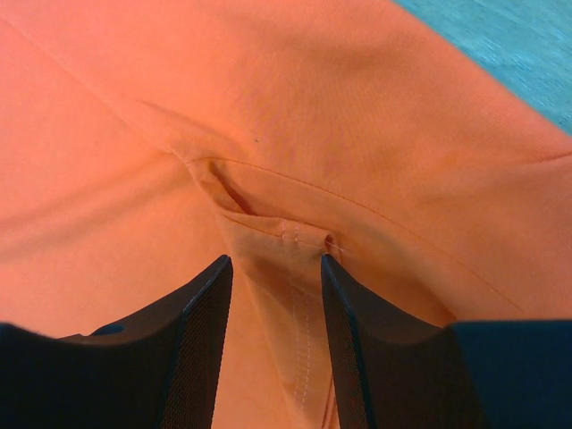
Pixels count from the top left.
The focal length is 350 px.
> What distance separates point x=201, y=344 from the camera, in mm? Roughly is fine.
101
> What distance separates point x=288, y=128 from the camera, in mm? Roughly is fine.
149
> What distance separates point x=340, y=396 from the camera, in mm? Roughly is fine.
102
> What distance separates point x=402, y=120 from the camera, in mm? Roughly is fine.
140
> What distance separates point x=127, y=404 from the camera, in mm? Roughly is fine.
60
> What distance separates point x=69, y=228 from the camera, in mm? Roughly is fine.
198
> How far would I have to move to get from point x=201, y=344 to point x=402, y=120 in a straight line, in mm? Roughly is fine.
110
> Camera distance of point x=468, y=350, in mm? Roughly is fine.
35
